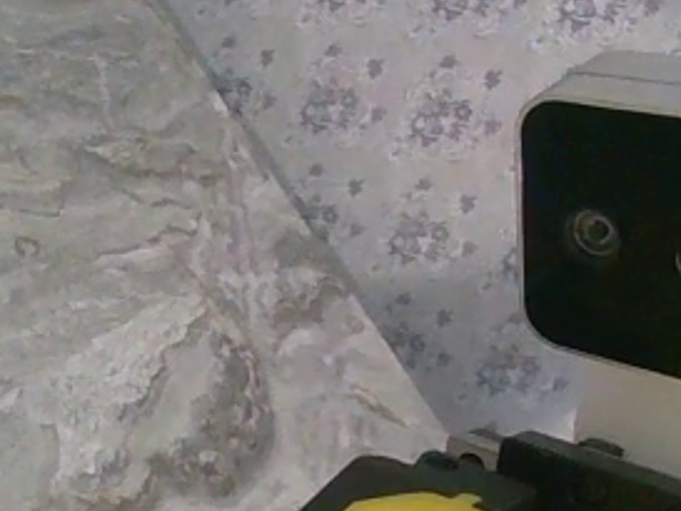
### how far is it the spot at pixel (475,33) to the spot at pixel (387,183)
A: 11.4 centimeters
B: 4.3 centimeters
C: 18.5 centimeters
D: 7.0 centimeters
A

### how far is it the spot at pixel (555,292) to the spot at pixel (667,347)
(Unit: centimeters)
1.6 centimeters

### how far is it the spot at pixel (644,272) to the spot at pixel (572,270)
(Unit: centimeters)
0.9 centimeters

